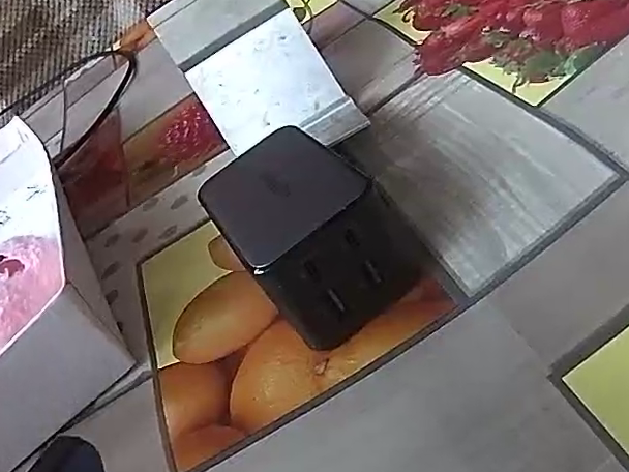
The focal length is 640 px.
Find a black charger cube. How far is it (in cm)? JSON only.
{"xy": [306, 224], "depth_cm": 16.7}
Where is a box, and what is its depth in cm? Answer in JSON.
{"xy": [65, 355], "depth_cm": 19.6}
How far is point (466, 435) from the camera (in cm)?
14.5
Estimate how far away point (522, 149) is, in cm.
20.0
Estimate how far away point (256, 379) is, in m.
0.19
